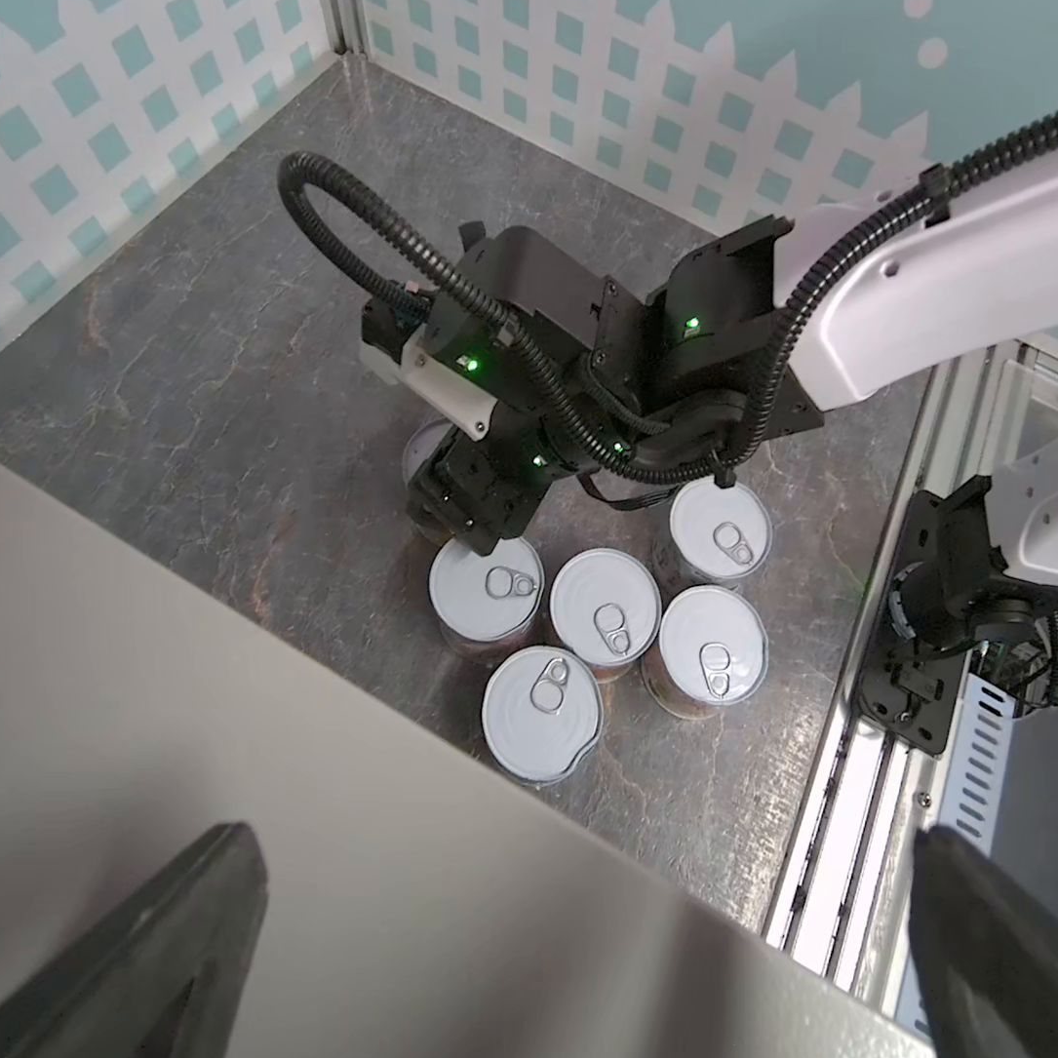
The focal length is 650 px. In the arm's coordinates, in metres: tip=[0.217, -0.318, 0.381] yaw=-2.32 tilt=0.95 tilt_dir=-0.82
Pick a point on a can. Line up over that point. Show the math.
Can: at (706, 662)
Where the gripper would land: (560, 868)
Gap right in the picture ~ 0.120 m
Gap up in the picture ~ 0.106 m
Picture right, in the arm's axes = (cos(yaw), sin(yaw)) = (cos(-2.32), sin(-2.32)) = (-0.681, -0.732)
Picture up, in the arm's axes = (-sin(yaw), cos(yaw)) = (0.732, -0.681)
Move = gap right * picture right + gap up * picture up = 0.120 * (-0.681, -0.732) + 0.106 * (0.732, -0.681) = (-0.004, -0.160) m
Goal = tip + move = (0.217, -0.318) + (-0.004, -0.160) = (0.213, -0.478) m
Length of the move = sqrt((-0.004)**2 + (-0.160)**2) = 0.160 m
Lined up before the move (within 0.02 m)? 0.160 >= 0.02, so no
